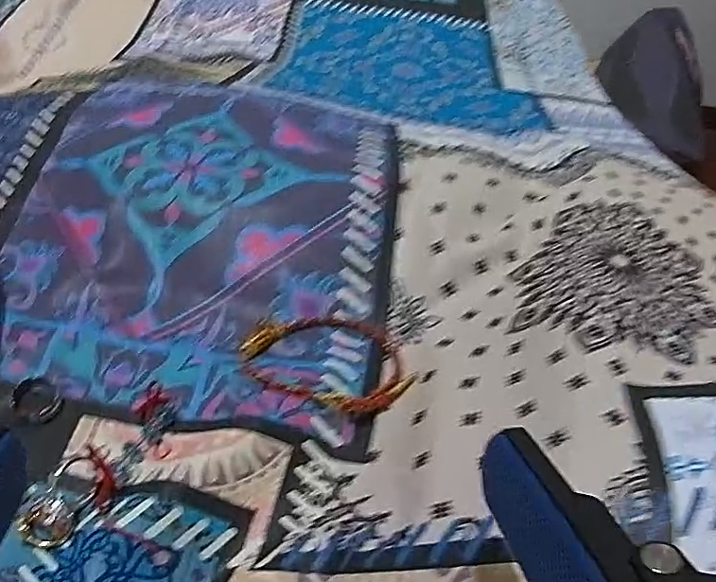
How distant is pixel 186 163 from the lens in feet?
0.94

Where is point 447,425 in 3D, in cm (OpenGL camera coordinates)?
(3.1, -4.5, -19.4)

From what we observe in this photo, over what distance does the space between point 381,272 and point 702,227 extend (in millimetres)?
165

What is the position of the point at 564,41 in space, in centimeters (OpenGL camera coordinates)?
(25.4, 28.6, -61.6)

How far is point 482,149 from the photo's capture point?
1.143 ft

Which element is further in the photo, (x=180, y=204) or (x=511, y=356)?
(x=180, y=204)

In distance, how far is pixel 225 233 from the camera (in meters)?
0.26

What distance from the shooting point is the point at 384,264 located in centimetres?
26.7

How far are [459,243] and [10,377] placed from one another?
0.21m

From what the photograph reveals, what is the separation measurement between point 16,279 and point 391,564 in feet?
0.70

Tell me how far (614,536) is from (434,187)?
221 mm

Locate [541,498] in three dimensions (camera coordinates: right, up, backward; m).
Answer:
(0.033, -0.036, -0.094)

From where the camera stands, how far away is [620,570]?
0.07 meters

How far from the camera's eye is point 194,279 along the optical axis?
0.26m

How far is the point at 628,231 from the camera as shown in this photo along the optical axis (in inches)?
9.37

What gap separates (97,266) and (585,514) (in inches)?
9.30

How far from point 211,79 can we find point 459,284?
264mm

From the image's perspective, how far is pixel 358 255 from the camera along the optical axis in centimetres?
26.6

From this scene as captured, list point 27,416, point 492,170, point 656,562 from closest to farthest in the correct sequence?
point 656,562 < point 27,416 < point 492,170

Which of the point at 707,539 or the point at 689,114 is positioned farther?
the point at 689,114

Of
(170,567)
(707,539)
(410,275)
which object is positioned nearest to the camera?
(707,539)

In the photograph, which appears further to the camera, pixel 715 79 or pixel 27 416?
pixel 715 79

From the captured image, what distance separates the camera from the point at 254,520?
18.5 centimetres
